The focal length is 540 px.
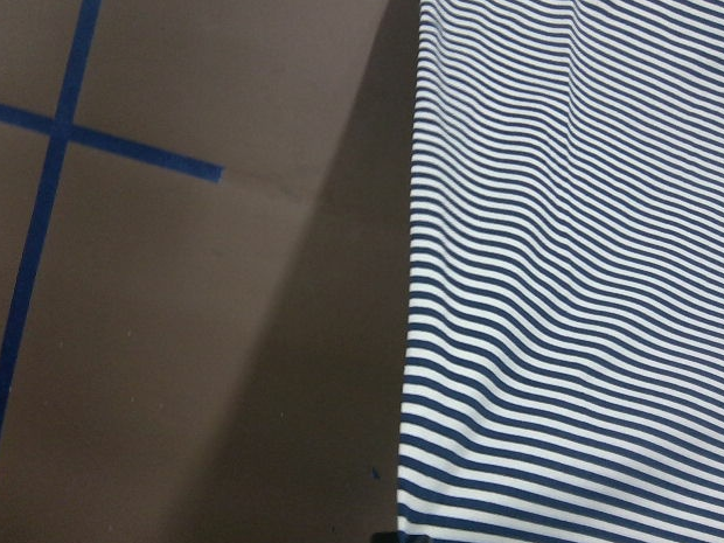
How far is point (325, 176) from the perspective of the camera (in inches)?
12.32

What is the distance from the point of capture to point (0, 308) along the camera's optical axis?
304mm

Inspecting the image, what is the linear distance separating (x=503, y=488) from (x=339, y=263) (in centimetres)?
15.4

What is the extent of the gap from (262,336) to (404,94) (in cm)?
16.1

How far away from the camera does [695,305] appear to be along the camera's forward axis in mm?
274

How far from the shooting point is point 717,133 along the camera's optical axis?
30.4 centimetres

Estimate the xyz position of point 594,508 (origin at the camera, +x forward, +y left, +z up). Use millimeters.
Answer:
(215, -93, -95)

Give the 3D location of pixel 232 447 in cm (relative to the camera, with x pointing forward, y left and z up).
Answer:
(31.8, 7.5, -10.3)

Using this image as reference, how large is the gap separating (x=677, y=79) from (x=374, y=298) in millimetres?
213

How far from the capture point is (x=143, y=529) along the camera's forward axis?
32.0cm

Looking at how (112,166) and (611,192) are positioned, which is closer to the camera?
(611,192)

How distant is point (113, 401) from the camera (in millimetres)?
313

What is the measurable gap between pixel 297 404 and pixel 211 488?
71 millimetres

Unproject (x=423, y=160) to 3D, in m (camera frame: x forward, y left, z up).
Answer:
(0.225, -0.025, 0.046)

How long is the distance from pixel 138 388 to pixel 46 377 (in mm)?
52

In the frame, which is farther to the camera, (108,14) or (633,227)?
(108,14)

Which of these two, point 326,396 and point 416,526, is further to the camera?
point 326,396

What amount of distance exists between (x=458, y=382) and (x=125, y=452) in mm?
215

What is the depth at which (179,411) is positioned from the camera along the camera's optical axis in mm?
315

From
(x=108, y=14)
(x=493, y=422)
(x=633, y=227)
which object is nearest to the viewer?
(x=493, y=422)

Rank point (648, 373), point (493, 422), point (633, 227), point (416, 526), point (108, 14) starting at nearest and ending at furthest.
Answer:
point (416, 526)
point (493, 422)
point (648, 373)
point (633, 227)
point (108, 14)

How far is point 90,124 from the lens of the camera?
303mm

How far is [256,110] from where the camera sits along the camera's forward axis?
0.310 metres
